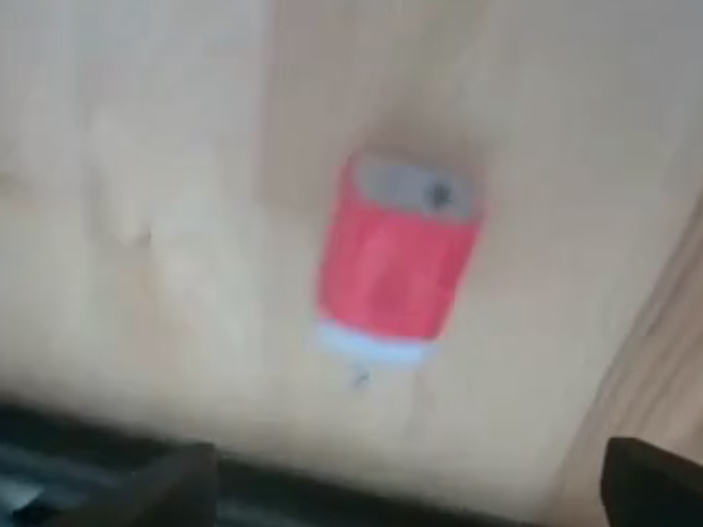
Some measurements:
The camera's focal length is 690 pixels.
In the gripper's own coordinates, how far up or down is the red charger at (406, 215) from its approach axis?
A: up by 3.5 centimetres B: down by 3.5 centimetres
A
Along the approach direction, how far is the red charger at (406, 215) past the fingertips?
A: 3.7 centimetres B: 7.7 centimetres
A
